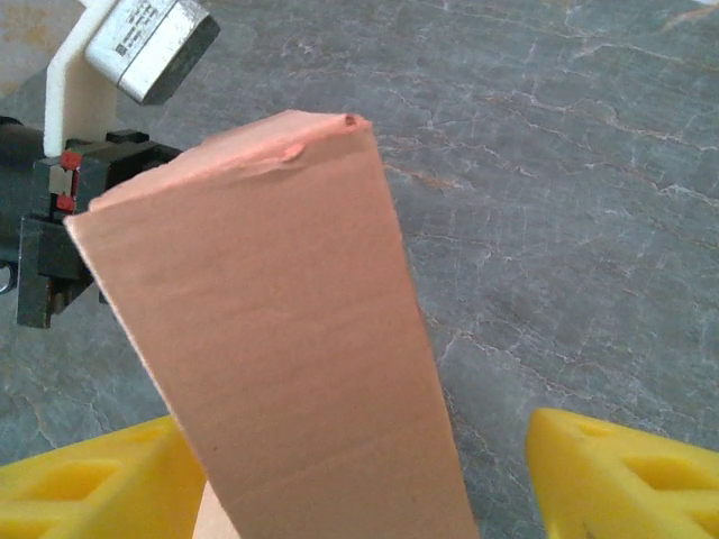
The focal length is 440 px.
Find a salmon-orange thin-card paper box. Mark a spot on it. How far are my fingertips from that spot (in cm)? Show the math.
Where the fingertips would meet: at (365, 431), depth ≈ 9.3 cm
Salmon-orange thin-card paper box: at (248, 264), depth ≈ 6.1 cm
Forward = object depth - fingertip depth = 6.1 - 9.3 = -3.2 cm
Right of the fingertips ≈ -1.6 cm
Down from the fingertips ≈ -3.5 cm
Total distance = √(forward² + right² + down²) = √((-3.2)² + (-1.6)² + (-3.5)²) = 5.0 cm
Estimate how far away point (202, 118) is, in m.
0.43
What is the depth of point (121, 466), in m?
0.07
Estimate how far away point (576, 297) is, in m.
0.27
